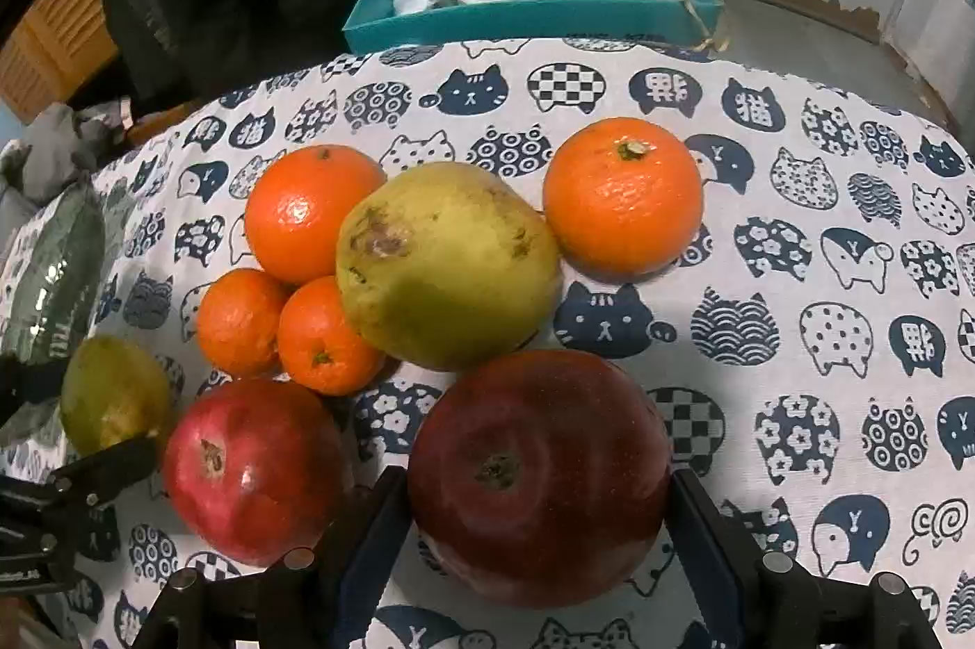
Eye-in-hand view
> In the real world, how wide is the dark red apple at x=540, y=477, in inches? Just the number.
2.5
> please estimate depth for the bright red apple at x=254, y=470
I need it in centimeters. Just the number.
9.9
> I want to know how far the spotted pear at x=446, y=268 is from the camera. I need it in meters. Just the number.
0.108
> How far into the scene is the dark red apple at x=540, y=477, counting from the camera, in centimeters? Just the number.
8.7
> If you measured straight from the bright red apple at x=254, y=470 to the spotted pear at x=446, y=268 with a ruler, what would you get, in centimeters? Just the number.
7.8
